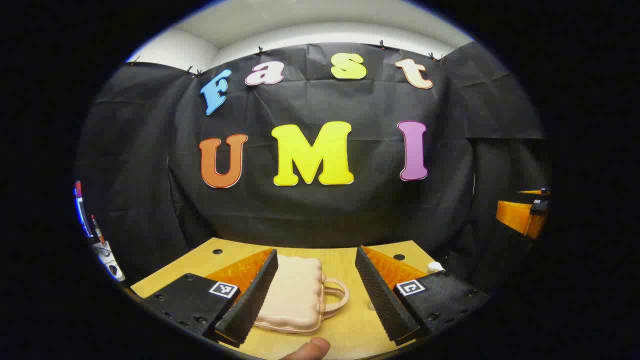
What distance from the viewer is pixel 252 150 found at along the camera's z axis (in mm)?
639

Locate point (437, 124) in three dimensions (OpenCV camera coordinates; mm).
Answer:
(556, -307, 542)

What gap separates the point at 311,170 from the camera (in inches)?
23.95

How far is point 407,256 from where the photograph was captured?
52.0 centimetres

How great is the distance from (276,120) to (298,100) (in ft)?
0.452

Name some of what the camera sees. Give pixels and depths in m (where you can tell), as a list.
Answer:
- black cloth wall (320, 210): 0.634 m
- pale room wall (320, 30)
- light wooden table (350, 325)

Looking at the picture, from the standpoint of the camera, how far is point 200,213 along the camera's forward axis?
643 mm

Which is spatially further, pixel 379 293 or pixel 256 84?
pixel 256 84

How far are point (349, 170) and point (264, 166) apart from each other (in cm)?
34.9

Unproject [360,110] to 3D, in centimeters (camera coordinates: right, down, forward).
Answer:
(17.1, -33.5, 57.6)

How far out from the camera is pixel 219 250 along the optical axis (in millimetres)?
554

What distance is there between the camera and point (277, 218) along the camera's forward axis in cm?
64.8

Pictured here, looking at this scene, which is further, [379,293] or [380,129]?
[380,129]

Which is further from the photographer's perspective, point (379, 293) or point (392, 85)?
point (392, 85)

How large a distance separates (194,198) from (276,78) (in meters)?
0.799

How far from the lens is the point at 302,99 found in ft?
1.948

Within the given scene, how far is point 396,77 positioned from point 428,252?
3.386 feet

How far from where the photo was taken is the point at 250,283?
7.6 cm
